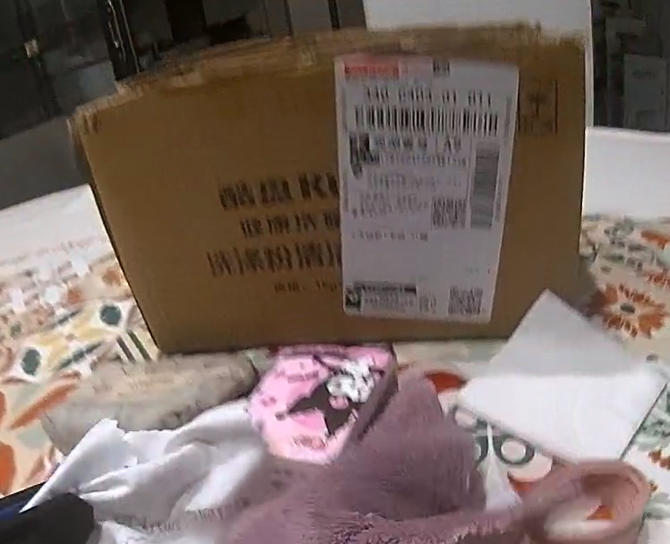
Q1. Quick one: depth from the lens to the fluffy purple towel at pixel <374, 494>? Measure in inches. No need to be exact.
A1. I'd say 6 in.

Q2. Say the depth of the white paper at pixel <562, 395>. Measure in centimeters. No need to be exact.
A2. 23 cm or so.

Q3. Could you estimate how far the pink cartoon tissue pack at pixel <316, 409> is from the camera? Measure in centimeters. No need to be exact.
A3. About 20 cm from the camera.

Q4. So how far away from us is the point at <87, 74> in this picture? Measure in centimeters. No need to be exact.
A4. Maybe 299 cm.

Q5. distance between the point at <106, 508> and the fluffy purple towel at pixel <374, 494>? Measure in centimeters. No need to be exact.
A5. That's roughly 8 cm.

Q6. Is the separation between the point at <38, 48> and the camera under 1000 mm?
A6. no

